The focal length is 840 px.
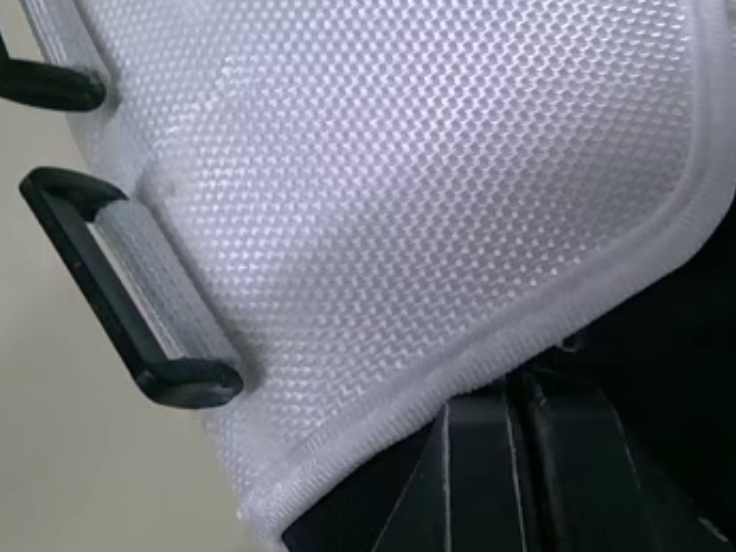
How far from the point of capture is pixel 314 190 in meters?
0.103

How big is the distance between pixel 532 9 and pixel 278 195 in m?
0.038

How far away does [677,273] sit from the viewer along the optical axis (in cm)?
9.6

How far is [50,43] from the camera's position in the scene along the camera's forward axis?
12.4 cm

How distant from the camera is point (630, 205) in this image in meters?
0.092

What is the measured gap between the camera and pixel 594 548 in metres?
0.062

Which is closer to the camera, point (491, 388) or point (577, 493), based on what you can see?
point (577, 493)

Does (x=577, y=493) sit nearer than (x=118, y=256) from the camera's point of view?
Yes

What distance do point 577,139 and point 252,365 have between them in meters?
0.048

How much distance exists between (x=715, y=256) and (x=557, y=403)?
28mm

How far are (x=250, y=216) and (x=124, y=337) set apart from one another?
22 millimetres

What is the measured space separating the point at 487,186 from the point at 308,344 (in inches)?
1.12

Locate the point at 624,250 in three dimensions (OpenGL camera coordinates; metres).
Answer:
(0.029, 0.003, -0.092)

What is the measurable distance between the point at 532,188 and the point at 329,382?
33 millimetres

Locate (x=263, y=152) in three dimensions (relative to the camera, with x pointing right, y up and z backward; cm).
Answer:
(-1.3, 1.5, -10.7)

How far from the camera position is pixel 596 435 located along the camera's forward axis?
0.081 m

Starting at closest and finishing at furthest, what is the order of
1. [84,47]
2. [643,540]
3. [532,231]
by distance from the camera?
[643,540]
[532,231]
[84,47]

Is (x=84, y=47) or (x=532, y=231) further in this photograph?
(x=84, y=47)

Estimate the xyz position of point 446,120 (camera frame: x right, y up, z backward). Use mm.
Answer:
(9, 18, -99)

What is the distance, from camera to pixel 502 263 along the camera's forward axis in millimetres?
95

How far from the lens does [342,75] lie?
0.344 feet

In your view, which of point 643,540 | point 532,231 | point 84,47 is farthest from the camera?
point 84,47

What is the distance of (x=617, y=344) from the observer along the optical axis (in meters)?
0.096
